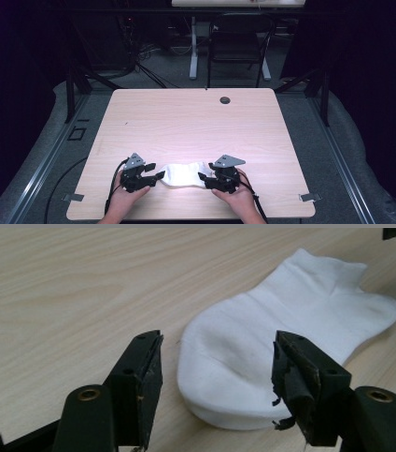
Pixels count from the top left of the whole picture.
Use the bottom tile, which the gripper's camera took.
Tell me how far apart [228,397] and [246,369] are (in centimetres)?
2.2

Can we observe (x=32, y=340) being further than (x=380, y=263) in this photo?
No

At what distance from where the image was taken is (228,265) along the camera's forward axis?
213mm

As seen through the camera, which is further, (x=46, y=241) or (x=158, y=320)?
(x=46, y=241)

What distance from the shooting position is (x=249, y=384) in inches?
5.20

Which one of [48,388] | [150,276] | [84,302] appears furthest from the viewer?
[150,276]

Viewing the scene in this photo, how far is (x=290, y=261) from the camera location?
0.209m

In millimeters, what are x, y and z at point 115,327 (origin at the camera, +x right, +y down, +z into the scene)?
(-51, -8, 157)

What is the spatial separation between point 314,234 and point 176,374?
0.748ft

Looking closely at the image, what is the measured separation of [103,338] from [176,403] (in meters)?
0.059

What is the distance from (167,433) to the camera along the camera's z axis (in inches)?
5.00

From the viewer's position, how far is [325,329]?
0.590ft

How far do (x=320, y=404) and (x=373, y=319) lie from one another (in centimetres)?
16.7

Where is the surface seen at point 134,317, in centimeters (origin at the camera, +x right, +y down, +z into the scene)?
(-4.1, -1.4, 16.4)

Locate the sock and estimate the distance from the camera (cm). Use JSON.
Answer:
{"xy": [251, 337], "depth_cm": 14.9}

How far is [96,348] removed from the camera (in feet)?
0.481

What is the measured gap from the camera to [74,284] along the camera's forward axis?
17.0 centimetres

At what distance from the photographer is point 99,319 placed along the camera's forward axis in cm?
15.9
